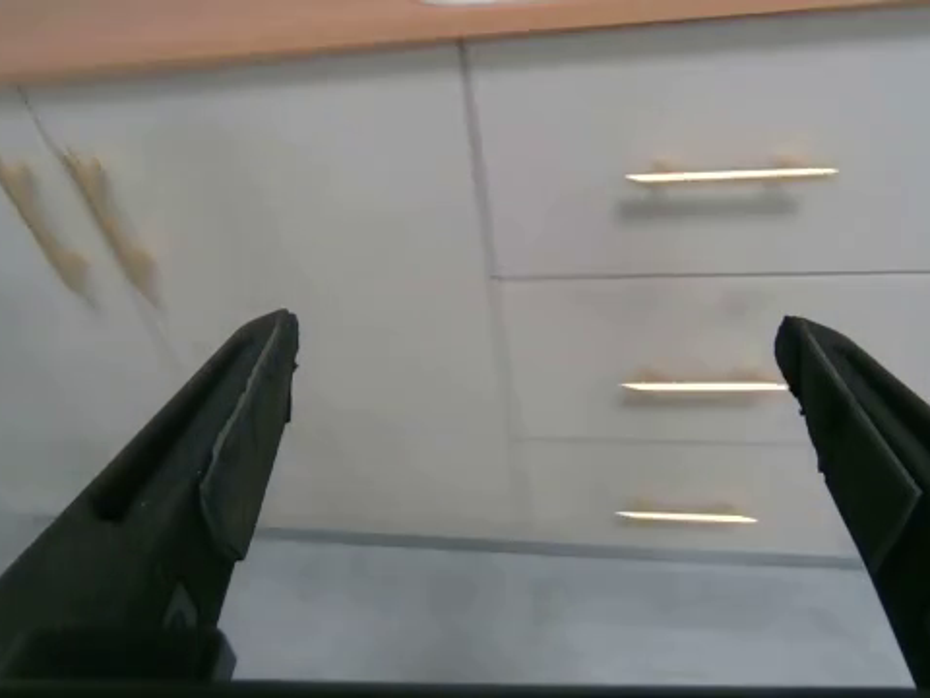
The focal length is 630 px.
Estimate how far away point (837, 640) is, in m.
0.811
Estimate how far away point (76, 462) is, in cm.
85.0
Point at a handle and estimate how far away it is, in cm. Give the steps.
Position in the image: (14, 173)
Edge pixels: (6, 164), (84, 286)
Apparent size = sqrt((84 - 6)**2 + (286 - 164)**2) = 145 px
True size ~ 12.8 cm
Distance from the camera = focal length * true size / apparent size = 630 * 12.8 / 145 = 55.6 cm
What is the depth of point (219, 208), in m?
0.548
